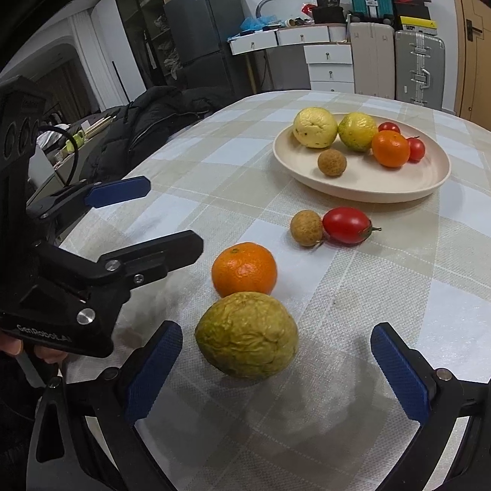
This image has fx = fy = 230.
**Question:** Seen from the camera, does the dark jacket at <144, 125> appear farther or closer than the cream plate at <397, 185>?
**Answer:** farther

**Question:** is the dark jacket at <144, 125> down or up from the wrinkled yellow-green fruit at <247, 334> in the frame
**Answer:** up

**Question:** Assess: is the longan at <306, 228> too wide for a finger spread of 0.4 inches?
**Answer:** yep

